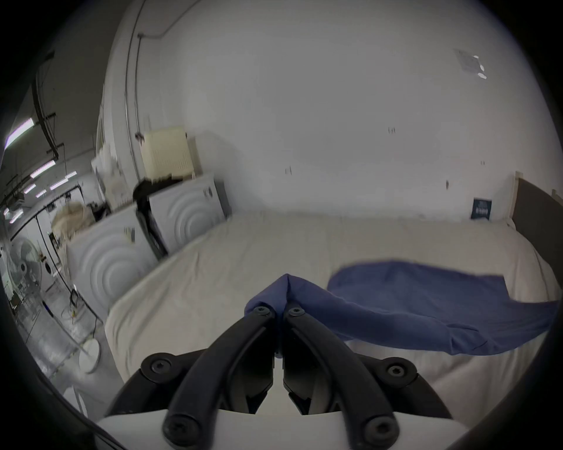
pixel (143, 207) further from lens than pixel (188, 228)
(yes/no) -> no
pixel (271, 268) further from lens than pixel (175, 130)
(yes/no) -> no
pixel (371, 107) further from lens than pixel (265, 209)
(yes/no) -> no
